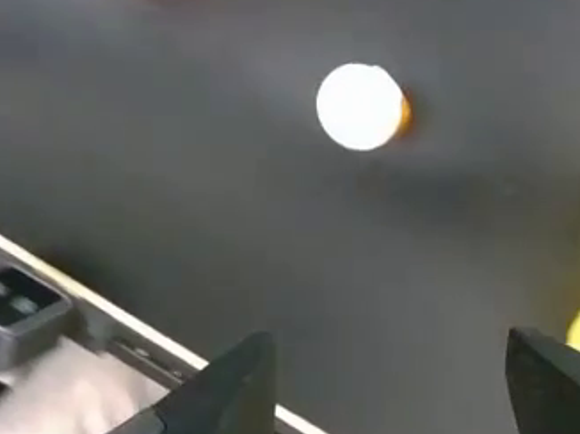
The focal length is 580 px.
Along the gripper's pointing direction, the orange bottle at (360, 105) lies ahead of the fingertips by 4.0 inches.
